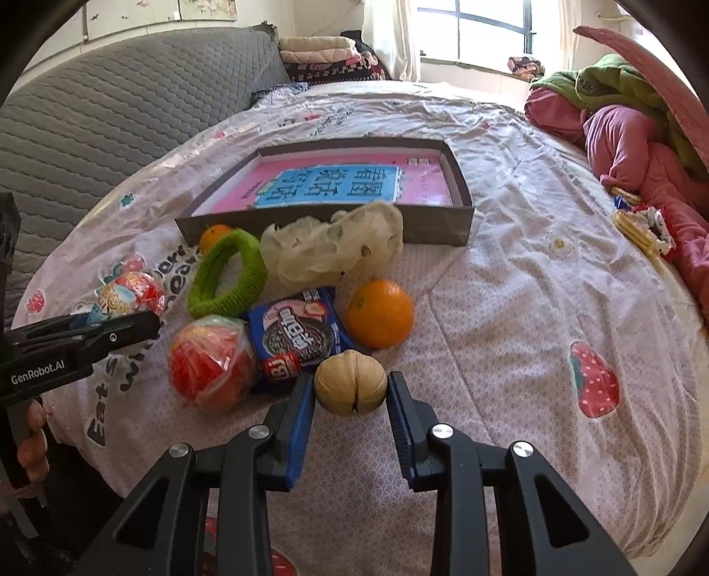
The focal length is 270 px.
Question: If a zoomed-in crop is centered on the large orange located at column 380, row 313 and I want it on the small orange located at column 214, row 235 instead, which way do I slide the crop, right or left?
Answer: Left.

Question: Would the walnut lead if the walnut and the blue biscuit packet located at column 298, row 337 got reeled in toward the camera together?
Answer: Yes.

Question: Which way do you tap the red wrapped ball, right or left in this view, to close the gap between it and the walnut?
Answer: Right.

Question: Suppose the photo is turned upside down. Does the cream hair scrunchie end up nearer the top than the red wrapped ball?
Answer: No.

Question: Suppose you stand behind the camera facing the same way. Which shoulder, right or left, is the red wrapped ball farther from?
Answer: Right.

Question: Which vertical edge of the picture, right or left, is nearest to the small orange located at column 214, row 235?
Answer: Left.

